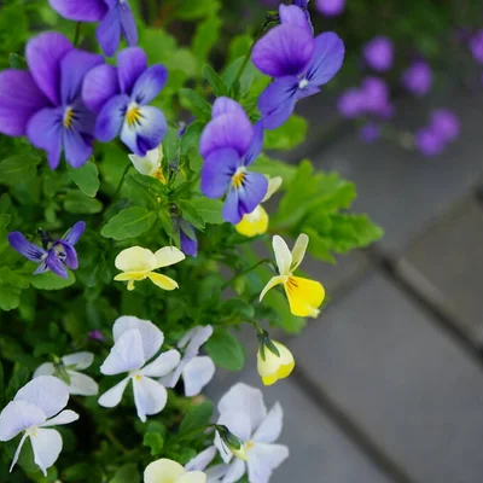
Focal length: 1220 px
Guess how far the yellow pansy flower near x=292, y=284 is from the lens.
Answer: around 42.0 centimetres
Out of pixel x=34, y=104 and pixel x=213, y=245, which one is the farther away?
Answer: pixel x=213, y=245
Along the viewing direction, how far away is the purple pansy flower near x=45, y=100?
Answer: around 39.4 centimetres
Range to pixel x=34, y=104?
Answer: around 39.4 centimetres
